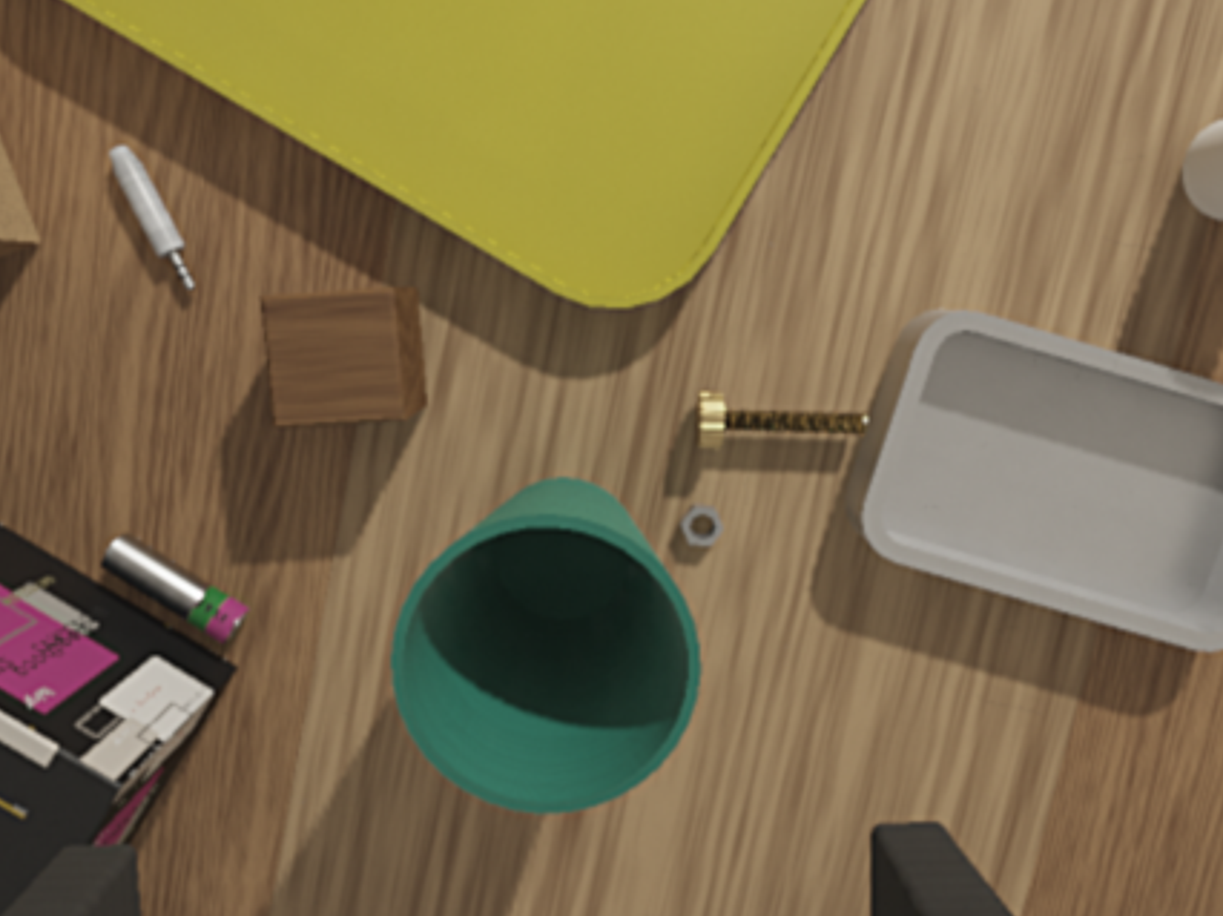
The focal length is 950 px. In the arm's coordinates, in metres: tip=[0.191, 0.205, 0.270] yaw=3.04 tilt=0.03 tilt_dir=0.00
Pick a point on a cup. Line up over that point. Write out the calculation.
Cup: pixel (546, 653)
Spot straight below the gripper: (569, 509)
Offset right in the image ≈ -0.007 m
Offset up in the image ≈ -0.042 m
Image right, in the arm's axes = (cos(yaw), sin(yaw)) = (cos(3.04), sin(3.04)) = (-0.995, 0.101)
Image up, in the arm's axes = (-sin(yaw), cos(yaw)) = (-0.101, -0.995)
Move = offset right × image right + offset up × image up = -0.007 × (-0.995, 0.101) + (-0.042) × (-0.101, -0.995) = (0.011, 0.041) m
Goal = tip + move = (0.191, 0.205) + (0.011, 0.041) = (0.202, 0.246) m
Distance to move = √(0.011² + 0.041²) = 0.042 m
Lined up already (within 0.02 m)? 0.042 ≥ 0.02, so no
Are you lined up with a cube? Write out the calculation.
Cube: pixel (345, 357)
Spot straight below the gripper: (569, 509)
Offset right in the image ≈ -0.064 m
Offset up in the image ≈ 0.057 m
Image right, in the arm's axes = (cos(yaw), sin(yaw)) = (cos(3.04), sin(3.04)) = (-0.995, 0.101)
Image up, in the arm's axes = (-sin(yaw), cos(yaw)) = (-0.101, -0.995)
Move = offset right × image right + offset up × image up = -0.064 × (-0.995, 0.101) + 0.057 × (-0.101, -0.995) = (0.058, -0.063) m
Goal = tip + move = (0.191, 0.205) + (0.058, -0.063) = (0.249, 0.142) m
Distance to move = √(0.058² + (-0.063)²) = 0.086 m
Lined up (within 0.02 m)? 0.086 ≥ 0.02, so no
